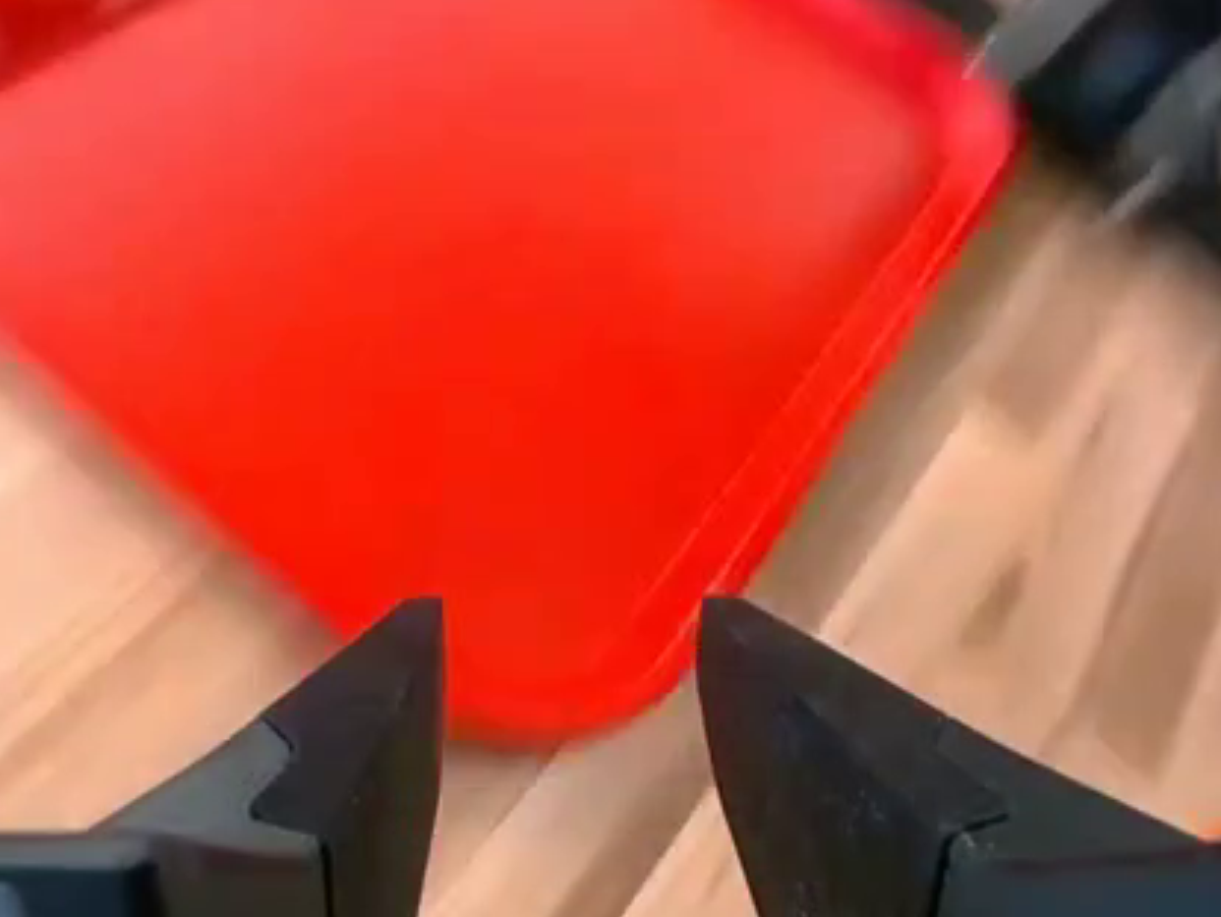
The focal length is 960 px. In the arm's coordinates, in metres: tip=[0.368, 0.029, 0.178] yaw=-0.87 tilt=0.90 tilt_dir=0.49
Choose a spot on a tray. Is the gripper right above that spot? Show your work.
Tray: pixel (461, 222)
Where the gripper would land: (360, 866)
Gap right in the image ≈ 0.021 m
Gap up in the image ≈ 0.240 m
Image right, in the arm's axes = (cos(yaw), sin(yaw)) = (cos(-0.87), sin(-0.87)) = (0.645, -0.764)
Image up, in the arm's axes = (-sin(yaw), cos(yaw)) = (0.764, 0.645)
Move = gap right × image right + gap up × image up = 0.021 × (0.645, -0.764) + 0.240 × (0.764, 0.645) = (0.197, 0.139) m
Target = tip + move = (0.368, 0.029) + (0.197, 0.139) = (0.565, 0.168) m
Length of the move = √(0.197² + 0.139²) = 0.241 m
Lined up (within 0.02 m)? 0.241 ≥ 0.02, so no
